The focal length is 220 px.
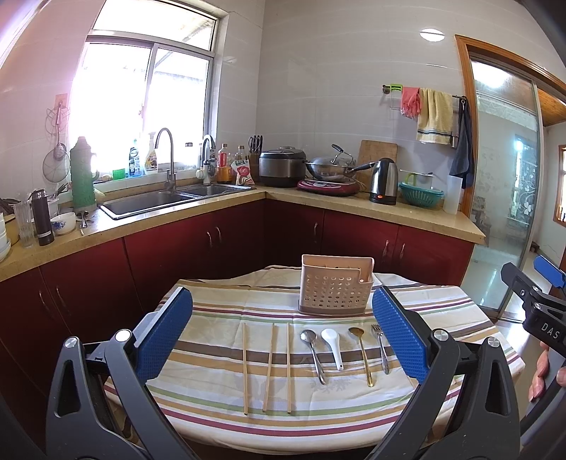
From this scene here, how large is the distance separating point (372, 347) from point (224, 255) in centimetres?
78.8

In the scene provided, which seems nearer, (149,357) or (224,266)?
(149,357)

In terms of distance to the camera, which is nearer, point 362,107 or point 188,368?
point 188,368

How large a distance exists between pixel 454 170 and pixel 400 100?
22.66 inches

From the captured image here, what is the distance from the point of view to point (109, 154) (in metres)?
0.93

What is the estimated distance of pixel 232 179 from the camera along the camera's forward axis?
140.2cm

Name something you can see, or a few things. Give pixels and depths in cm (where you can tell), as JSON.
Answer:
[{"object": "red cabinets", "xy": [227, 244], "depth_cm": 102.6}, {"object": "sink", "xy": [152, 202]}, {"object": "kettle", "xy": [383, 181], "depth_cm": 97.9}, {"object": "table", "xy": [198, 430]}, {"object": "L-shaped counter", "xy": [416, 216], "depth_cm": 83.1}]

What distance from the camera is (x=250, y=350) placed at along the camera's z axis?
41.3cm

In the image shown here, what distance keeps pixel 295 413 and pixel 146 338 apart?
13.70 inches

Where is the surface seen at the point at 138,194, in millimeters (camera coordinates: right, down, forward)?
(-817, -188, 1020)

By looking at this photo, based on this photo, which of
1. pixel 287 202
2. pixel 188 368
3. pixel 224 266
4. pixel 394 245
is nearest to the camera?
pixel 188 368

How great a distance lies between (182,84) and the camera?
1227 mm

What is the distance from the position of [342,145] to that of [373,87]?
50.1 centimetres

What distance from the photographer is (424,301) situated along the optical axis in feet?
1.85

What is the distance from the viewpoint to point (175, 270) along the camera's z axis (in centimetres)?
79.2

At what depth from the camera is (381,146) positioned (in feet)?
4.17

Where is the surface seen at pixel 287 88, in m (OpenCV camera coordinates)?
(0.033, -1.164, 1.557)

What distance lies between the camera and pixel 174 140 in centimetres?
131.0
